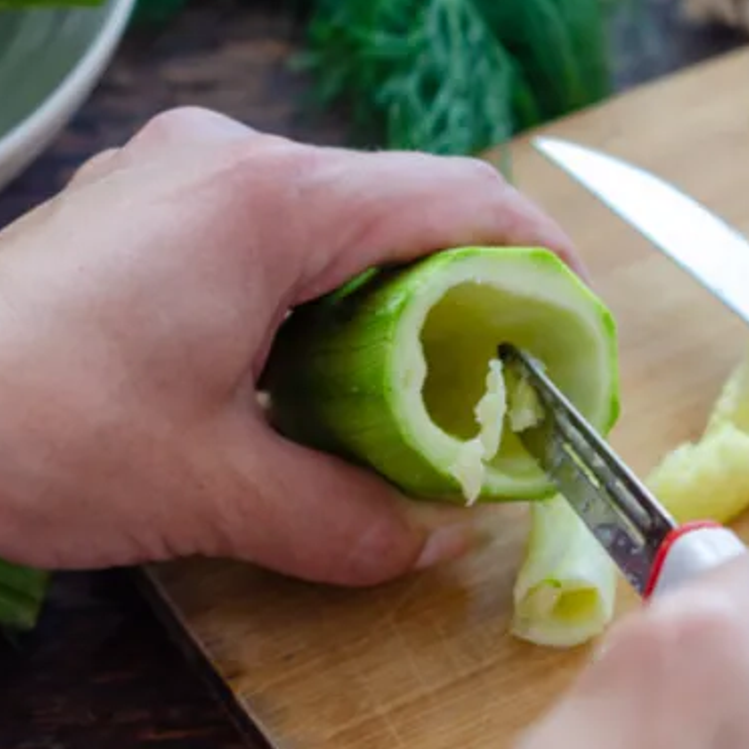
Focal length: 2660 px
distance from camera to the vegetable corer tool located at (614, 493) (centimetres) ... 52.9
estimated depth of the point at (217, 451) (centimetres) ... 54.7
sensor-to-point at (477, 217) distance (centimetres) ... 54.9
